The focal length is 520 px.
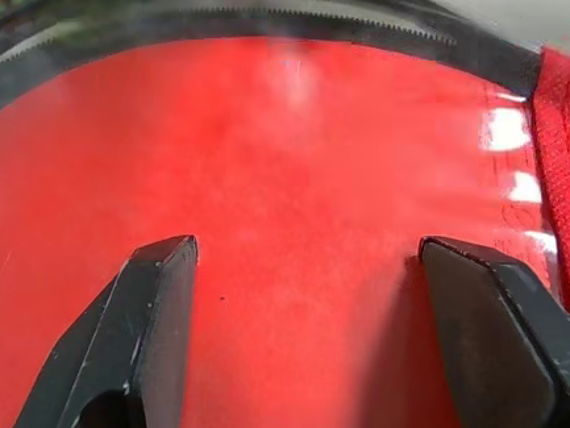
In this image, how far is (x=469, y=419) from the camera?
8.3 centimetres

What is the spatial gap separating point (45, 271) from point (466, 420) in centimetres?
8.5

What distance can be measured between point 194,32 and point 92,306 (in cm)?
9.7

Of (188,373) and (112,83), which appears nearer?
(188,373)

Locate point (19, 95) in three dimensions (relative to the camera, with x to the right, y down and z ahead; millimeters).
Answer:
(-70, -31, 133)

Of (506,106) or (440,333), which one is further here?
(506,106)

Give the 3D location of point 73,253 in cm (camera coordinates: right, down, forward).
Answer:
(-4.5, 0.8, 11.0)

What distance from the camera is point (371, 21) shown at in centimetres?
14.2

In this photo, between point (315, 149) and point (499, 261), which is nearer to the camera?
point (499, 261)

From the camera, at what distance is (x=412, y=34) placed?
140 mm

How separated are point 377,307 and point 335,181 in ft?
0.103

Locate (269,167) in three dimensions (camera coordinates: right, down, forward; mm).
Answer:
(-4, -11, 122)

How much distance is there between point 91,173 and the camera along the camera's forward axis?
0.396 ft

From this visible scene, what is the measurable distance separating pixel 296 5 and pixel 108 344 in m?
0.113

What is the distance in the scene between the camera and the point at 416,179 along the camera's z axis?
0.120 metres

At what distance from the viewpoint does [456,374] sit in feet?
0.292

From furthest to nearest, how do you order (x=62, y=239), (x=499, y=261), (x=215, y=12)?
(x=215, y=12) > (x=62, y=239) > (x=499, y=261)

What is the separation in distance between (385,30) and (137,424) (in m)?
0.118

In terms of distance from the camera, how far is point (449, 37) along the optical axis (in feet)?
0.454

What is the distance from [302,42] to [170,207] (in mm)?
61

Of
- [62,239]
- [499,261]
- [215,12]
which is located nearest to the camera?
[499,261]

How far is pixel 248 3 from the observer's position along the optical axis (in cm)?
14.6

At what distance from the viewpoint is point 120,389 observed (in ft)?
0.196
